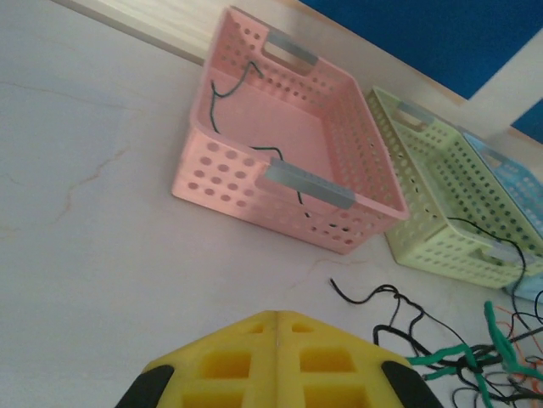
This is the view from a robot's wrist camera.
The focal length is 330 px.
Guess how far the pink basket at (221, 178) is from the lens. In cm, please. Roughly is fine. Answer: 27
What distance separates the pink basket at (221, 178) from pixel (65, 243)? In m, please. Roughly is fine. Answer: 0.12
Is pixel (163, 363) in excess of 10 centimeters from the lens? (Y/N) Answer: N
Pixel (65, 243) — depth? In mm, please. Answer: 221
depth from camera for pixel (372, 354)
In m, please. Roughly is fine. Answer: 0.07
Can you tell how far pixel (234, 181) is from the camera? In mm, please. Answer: 270
